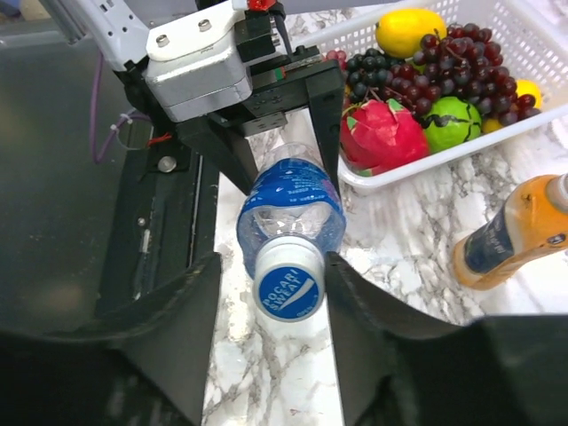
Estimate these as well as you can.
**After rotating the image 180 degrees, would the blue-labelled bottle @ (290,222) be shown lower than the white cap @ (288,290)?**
yes

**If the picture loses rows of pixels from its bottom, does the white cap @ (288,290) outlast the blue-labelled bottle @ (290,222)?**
no

